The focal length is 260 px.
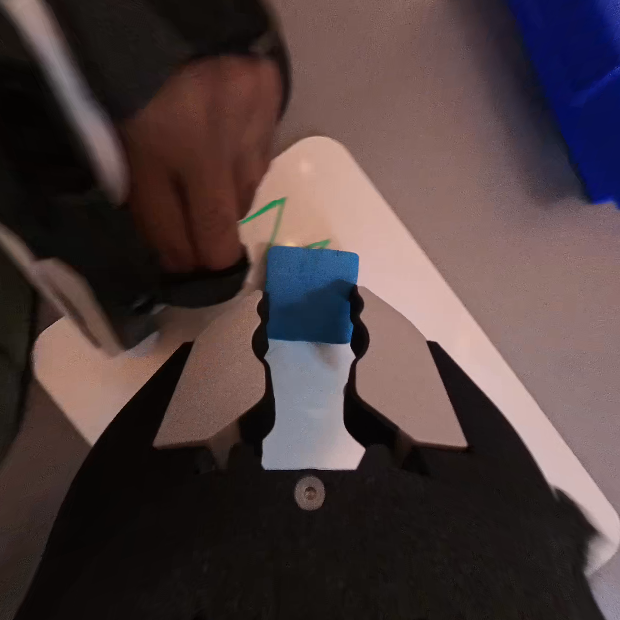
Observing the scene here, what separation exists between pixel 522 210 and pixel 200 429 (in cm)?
21.2

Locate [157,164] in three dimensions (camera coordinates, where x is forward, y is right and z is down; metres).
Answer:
(0.070, -0.041, -0.039)

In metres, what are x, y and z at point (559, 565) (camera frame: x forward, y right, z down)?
(0.044, 0.042, 0.043)

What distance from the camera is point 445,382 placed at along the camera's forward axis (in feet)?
0.25

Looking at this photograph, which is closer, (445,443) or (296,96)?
(445,443)

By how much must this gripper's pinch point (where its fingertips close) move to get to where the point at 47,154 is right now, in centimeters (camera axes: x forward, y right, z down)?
(-9.4, -5.0, -2.2)

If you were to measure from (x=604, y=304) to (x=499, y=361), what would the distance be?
0.08 m

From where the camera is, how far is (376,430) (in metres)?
0.07

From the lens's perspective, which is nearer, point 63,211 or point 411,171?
point 63,211

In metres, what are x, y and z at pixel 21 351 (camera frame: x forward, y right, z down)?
(0.148, -0.164, 0.024)

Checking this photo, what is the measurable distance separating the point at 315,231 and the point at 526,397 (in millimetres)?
169

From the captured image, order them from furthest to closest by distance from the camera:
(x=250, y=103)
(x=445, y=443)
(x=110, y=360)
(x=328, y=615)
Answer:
(x=110, y=360)
(x=250, y=103)
(x=445, y=443)
(x=328, y=615)

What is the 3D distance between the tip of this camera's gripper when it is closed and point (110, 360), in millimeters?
125

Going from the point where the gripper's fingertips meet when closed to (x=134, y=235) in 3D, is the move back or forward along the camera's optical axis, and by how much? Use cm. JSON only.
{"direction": "back", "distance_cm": 7.9}

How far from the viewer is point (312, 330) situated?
13.7cm

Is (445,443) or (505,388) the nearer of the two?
(445,443)

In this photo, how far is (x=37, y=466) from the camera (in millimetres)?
154

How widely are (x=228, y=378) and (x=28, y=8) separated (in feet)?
0.27

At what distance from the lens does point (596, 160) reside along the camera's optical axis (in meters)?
0.14

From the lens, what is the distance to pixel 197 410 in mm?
69

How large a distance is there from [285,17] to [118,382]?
245mm

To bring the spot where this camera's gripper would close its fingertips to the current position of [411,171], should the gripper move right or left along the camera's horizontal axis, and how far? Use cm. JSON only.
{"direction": "right", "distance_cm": 6.4}

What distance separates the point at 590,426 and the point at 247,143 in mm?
251

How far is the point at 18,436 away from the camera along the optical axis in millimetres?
154

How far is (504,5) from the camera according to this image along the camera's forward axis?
0.17 meters

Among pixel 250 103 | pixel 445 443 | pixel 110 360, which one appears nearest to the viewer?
pixel 445 443

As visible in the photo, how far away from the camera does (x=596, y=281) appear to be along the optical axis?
0.546 feet
